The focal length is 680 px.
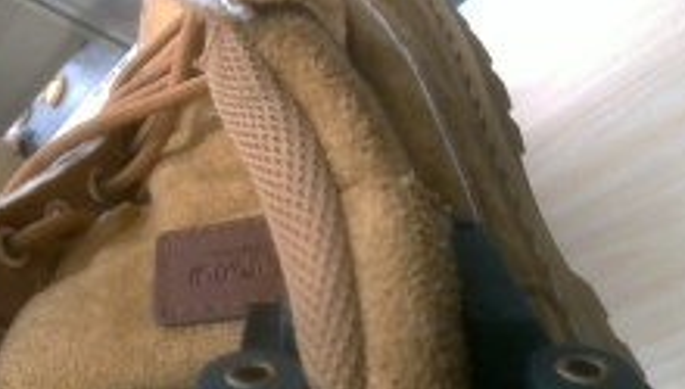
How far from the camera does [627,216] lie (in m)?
0.332

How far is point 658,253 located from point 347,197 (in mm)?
279

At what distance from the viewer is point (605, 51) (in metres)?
0.368

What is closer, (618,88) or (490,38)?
(618,88)

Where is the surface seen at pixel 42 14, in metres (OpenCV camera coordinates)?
(-0.704, -0.423, 1.569)

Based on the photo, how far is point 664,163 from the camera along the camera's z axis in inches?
12.90

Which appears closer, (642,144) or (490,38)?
(642,144)

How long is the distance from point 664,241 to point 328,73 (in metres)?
0.276

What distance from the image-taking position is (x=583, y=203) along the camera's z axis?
35.0 centimetres

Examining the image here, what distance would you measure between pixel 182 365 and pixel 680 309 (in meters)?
0.266

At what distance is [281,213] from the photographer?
81mm

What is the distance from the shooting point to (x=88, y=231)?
14.4 centimetres

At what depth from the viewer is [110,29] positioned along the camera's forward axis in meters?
1.725

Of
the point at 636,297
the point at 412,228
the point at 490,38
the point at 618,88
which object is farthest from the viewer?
the point at 490,38

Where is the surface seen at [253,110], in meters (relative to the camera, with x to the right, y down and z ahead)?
(-0.011, -0.011, 0.086)

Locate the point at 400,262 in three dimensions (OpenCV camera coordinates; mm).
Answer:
(6, 8, 75)

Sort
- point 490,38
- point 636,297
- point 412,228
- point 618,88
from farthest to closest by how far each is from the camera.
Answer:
1. point 490,38
2. point 618,88
3. point 636,297
4. point 412,228

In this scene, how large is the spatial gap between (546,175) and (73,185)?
28.0 centimetres

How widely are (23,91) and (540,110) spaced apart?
1722 mm

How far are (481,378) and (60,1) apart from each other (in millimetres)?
1740

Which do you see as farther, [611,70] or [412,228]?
[611,70]

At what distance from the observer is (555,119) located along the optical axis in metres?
0.376

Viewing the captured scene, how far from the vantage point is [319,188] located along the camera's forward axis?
8.0 cm
